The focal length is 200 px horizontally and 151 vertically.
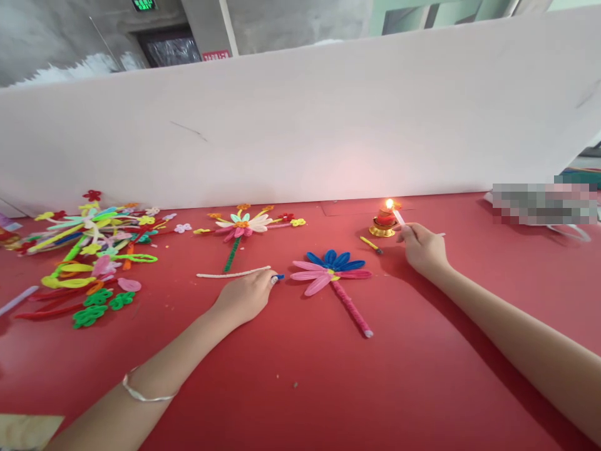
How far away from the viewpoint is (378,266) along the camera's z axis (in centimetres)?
38.5

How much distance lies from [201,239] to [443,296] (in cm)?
49.7

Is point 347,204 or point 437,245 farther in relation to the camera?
point 347,204

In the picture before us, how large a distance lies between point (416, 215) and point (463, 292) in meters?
0.280

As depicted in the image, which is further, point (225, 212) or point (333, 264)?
point (225, 212)

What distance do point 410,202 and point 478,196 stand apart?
0.179 m

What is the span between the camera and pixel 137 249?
46.5 cm

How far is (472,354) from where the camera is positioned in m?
0.261

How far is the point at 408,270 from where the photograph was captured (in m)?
0.372

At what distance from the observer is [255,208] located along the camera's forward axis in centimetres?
58.5

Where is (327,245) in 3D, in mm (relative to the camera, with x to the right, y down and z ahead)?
(56, 57, 442)

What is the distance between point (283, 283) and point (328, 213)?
0.283 meters

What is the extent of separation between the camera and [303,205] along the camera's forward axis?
0.597 m

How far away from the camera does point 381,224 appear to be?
440 millimetres

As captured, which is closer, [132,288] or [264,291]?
[264,291]

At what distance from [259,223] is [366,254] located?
261mm

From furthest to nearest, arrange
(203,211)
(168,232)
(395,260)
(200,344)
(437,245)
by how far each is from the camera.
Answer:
(203,211), (168,232), (395,260), (437,245), (200,344)

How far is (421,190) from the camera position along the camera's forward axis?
0.619m

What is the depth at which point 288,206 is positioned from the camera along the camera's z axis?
0.592 m

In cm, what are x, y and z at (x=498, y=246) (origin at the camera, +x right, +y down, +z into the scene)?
(38.5, 5.4, 42.6)

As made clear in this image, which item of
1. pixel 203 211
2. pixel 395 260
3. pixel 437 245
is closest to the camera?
pixel 437 245

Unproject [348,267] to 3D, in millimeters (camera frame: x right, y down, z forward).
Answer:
(85, 101, 372)

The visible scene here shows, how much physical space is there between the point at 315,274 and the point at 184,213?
47.7 centimetres
